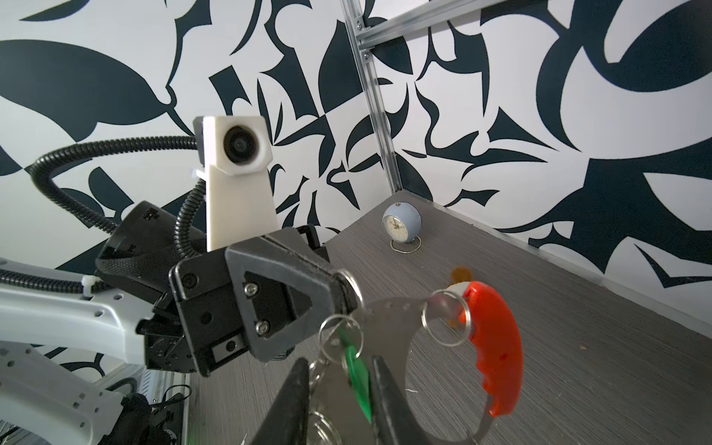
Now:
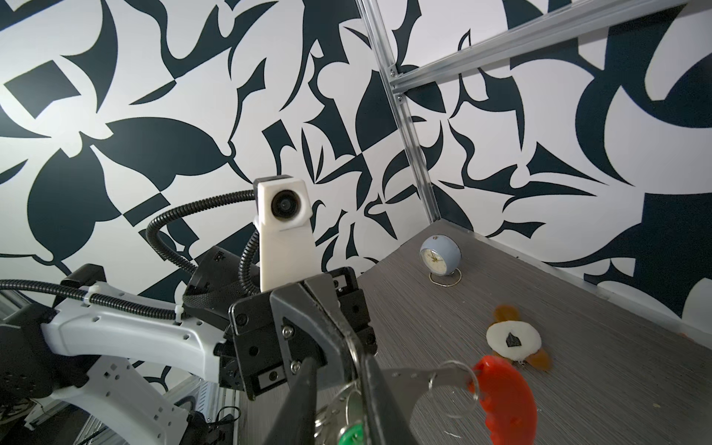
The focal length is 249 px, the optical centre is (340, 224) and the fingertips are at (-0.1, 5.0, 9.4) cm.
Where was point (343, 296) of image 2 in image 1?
[312, 250]
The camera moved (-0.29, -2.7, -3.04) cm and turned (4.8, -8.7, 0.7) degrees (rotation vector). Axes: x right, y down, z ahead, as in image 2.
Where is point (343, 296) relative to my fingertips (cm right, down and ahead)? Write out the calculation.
Same point in image 1: (312, 250)
Lens distortion: small, but non-square pixels can throw off triangulation
Depth by eye ≈ 21.0 cm
Right of the camera ≈ 0.3 cm
Down from the camera ≈ 5.7 cm
From the fingertips = (right, down, depth) − fingertips = (0.3, 5.7, 21.0) − (-0.1, 5.0, 9.4) = (0.4, 0.7, 11.6) cm
Between the fingers? no
